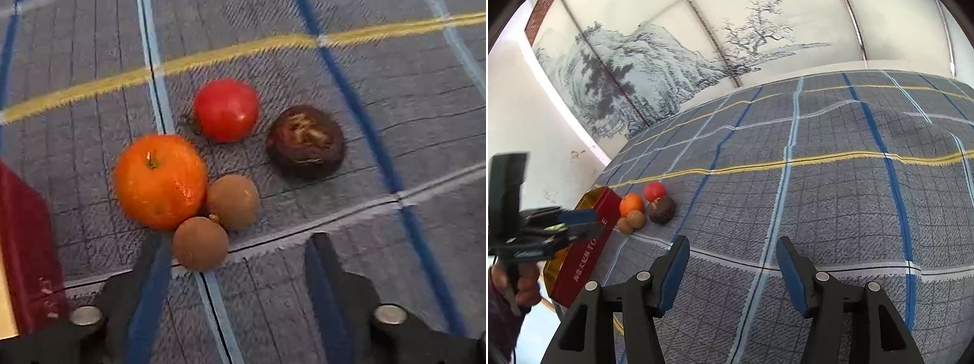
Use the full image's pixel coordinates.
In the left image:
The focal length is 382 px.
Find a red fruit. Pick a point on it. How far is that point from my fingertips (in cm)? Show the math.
Where the fingertips would meet: at (237, 245), depth ≈ 13.1 cm
Red fruit: at (226, 109), depth ≈ 17.8 cm
Ahead = object depth − fingertip depth = 17.8 − 13.1 = 4.7 cm
Right of the fingertips ≈ -0.5 cm
Down from the fingertips ≈ -5.2 cm
Distance = √(ahead² + right² + down²) = √(4.7² + (-0.5)² + (-5.2)²) = 7.0 cm
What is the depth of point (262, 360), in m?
0.145
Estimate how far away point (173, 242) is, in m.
0.155
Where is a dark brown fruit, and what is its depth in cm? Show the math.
Position in the image: (305, 141)
Opposite edges: (269, 129), (344, 159)
Span in the image = √((344 − 269)² + (159 − 129)²) = 81 px
True span ≈ 3.8 cm
Depth = focal length × true span ÷ span in the image = 382 × 3.8 ÷ 81 = 17.9 cm
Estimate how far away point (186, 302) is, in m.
0.158
